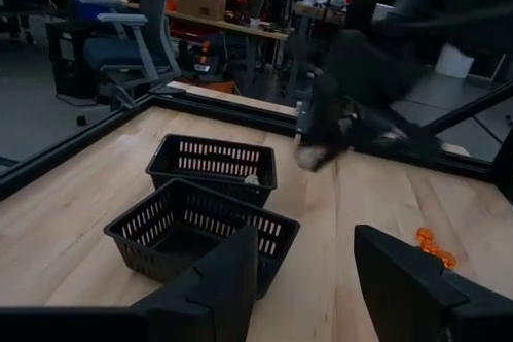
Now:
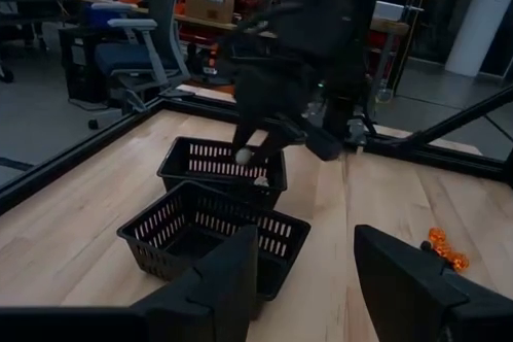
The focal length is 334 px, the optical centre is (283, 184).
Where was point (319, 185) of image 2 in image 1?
[309, 184]
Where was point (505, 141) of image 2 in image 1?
[492, 142]
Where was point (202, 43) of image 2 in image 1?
[193, 40]
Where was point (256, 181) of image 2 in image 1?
[246, 180]
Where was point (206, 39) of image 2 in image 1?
[197, 36]
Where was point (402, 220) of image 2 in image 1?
[391, 220]
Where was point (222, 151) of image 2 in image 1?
[212, 149]
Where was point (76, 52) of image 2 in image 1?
[64, 46]
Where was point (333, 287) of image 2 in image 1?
[322, 286]
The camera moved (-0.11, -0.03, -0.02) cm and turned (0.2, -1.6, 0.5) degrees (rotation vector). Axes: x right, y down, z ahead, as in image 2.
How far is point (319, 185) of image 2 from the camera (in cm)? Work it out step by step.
Match in image 1: (309, 184)
Lens distortion: small
With the camera's turn undone = (309, 184) rotated by (-0.2, 1.6, -0.5) degrees = (318, 185)
Shift in x = 318 - 319 = -1 px, too small to triangulate
Depth ≈ 53.4 cm
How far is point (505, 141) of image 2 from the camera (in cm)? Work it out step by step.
Match in image 1: (492, 142)
Lens distortion: small
With the camera's turn undone = (492, 142) rotated by (-0.2, 1.6, -0.5) degrees = (505, 141)
Shift in x = 505 - 505 = 0 px, too small to triangulate
Depth ≈ 339.5 cm
